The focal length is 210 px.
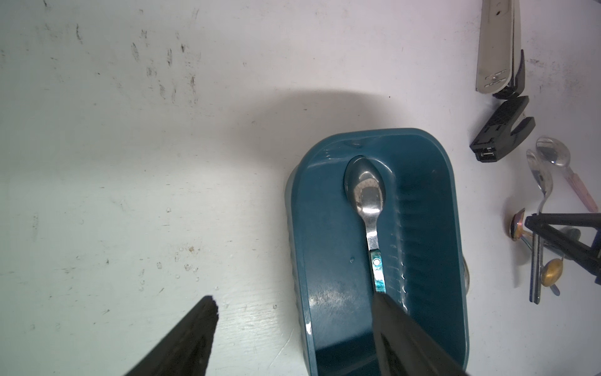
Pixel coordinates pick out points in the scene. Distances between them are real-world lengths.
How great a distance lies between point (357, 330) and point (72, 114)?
329mm

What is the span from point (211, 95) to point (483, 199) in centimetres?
39.0

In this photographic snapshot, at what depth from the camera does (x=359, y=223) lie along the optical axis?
0.790ft

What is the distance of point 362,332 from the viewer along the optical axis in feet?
0.793

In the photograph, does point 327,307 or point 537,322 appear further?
point 537,322

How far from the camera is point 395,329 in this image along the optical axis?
77mm

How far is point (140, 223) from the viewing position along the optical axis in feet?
0.581

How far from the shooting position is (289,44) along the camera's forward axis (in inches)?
8.64

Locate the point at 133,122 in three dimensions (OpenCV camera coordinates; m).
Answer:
(-0.137, -0.049, 0.176)

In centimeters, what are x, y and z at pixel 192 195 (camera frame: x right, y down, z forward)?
(-9.5, 0.9, 19.0)

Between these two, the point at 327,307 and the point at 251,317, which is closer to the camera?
the point at 251,317

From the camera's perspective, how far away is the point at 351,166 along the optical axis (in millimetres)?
228

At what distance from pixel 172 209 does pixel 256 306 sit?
0.385 ft

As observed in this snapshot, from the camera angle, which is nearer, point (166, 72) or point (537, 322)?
point (166, 72)

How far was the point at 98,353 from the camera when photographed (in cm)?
16.8

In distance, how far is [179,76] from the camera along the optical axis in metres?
0.187

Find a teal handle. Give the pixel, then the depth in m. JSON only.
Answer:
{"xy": [377, 268], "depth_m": 0.236}

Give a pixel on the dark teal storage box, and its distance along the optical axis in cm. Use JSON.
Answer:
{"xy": [328, 261], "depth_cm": 23.0}

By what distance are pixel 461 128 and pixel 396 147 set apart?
0.548 feet
